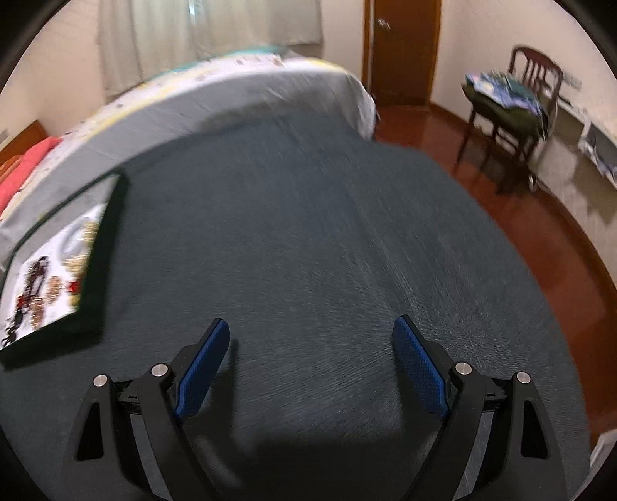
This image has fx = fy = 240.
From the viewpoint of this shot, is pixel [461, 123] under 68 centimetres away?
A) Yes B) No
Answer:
B
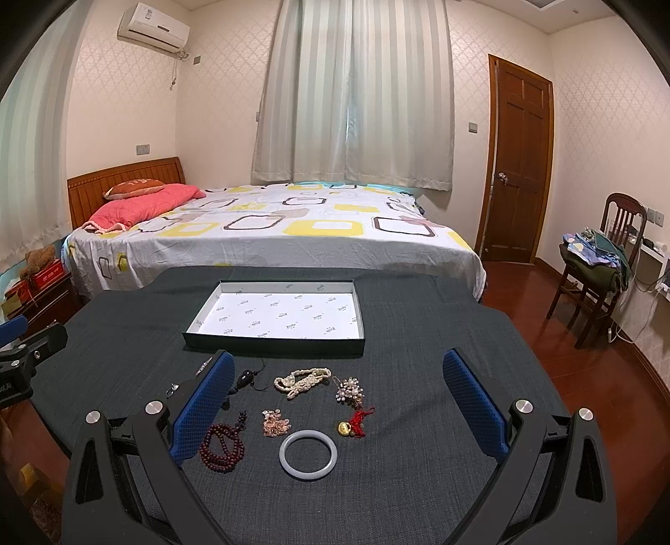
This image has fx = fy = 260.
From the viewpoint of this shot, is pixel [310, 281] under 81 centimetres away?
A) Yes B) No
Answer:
A
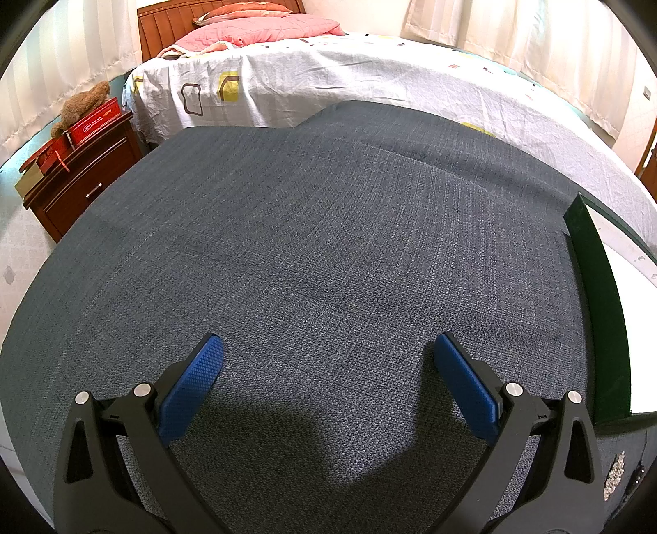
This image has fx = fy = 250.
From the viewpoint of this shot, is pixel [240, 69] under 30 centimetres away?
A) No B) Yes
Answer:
A
